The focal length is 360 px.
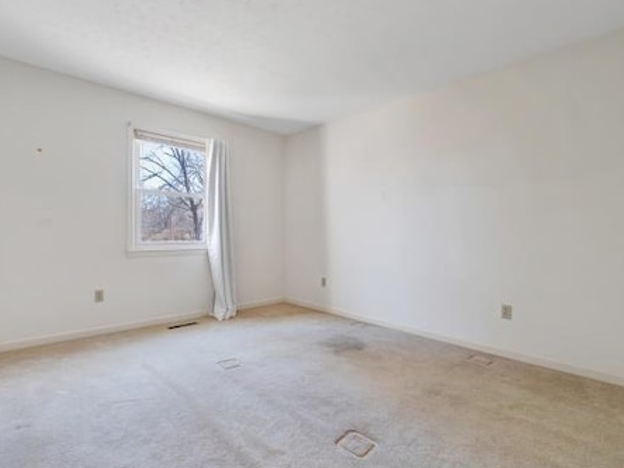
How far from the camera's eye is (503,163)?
2.94 meters

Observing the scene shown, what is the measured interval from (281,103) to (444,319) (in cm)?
266

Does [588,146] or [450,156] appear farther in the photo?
[450,156]

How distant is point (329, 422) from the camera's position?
1899mm

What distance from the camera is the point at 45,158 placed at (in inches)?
120

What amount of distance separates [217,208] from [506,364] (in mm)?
3161

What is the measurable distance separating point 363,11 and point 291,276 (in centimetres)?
334

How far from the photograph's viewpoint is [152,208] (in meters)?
3.77

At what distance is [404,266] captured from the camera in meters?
3.62

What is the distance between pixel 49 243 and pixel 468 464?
3442 millimetres

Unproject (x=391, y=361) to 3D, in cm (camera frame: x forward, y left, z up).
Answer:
(279, -61, -99)

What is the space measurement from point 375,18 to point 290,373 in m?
2.43

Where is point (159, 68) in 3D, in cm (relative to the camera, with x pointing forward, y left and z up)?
(296, 127, 138)

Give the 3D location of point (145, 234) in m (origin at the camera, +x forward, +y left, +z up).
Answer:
(3.72, 1.75, 0.00)

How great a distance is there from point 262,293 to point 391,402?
286 centimetres

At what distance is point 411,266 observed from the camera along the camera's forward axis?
3558mm

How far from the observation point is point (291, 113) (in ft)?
13.3

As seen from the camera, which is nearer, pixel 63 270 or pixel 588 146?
pixel 588 146

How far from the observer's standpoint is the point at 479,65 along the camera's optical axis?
293 centimetres

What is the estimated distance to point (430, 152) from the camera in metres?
3.41

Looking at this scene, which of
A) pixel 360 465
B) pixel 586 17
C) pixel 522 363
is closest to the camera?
pixel 360 465

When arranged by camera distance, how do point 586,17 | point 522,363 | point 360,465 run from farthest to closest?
point 522,363
point 586,17
point 360,465
